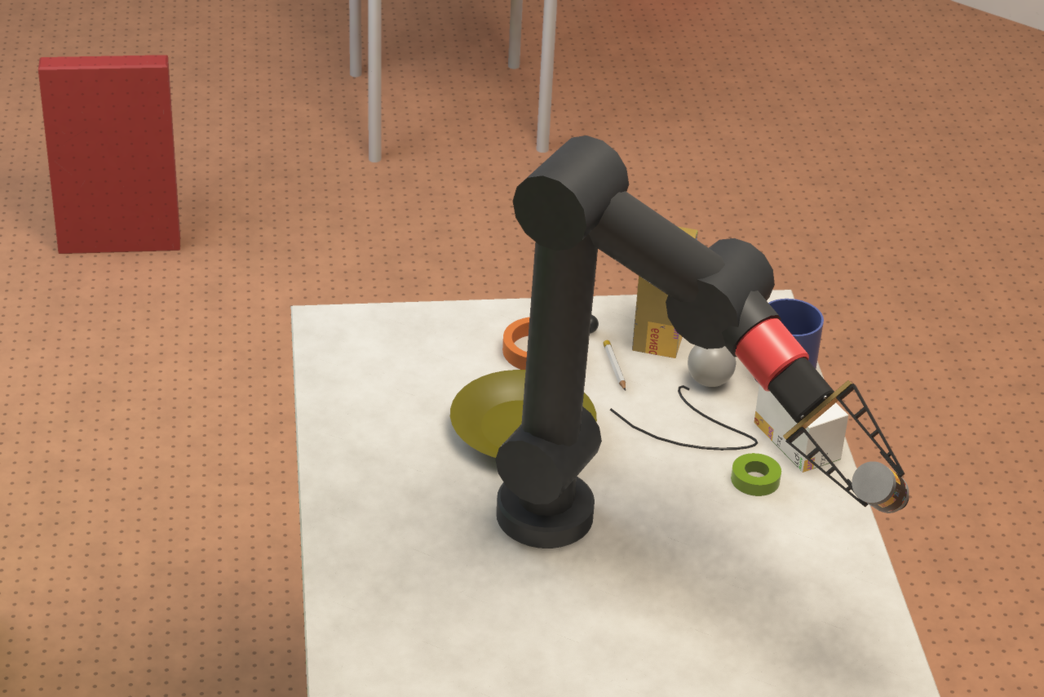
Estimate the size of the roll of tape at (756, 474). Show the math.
Real size ≈ 6.3 cm
Endpoints: (731, 471), (780, 478)
Apparent size = √((780 - 731)² + (478 - 471)²) = 49 px
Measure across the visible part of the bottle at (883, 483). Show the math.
Real size ≈ 4.5 cm
Endpoints: (869, 505), (892, 471)
Apparent size = √((892 - 869)² + (505 - 471)²) = 41 px
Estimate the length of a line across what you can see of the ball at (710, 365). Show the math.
Real size ≈ 6.5 cm
Endpoints: (687, 365), (735, 366)
Apparent size = √((735 - 687)² + (366 - 365)²) = 48 px
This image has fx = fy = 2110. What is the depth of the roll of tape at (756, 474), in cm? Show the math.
Depth = focal length × real size / apparent size = 2110 × 6.3 / 49 = 271.3 cm
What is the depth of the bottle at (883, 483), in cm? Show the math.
Depth = focal length × real size / apparent size = 2110 × 4.5 / 41 = 231.6 cm
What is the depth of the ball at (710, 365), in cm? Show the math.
Depth = focal length × real size / apparent size = 2110 × 6.5 / 48 = 285.7 cm
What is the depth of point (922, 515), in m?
3.81
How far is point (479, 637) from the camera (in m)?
2.51
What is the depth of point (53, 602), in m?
3.54
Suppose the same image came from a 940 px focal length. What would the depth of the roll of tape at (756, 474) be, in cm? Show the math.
Depth = focal length × real size / apparent size = 940 × 6.3 / 49 = 120.9 cm
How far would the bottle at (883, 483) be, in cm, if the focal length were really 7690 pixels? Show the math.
Depth = focal length × real size / apparent size = 7690 × 4.5 / 41 = 844.0 cm
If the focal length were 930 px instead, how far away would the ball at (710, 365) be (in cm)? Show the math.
Depth = focal length × real size / apparent size = 930 × 6.5 / 48 = 125.9 cm
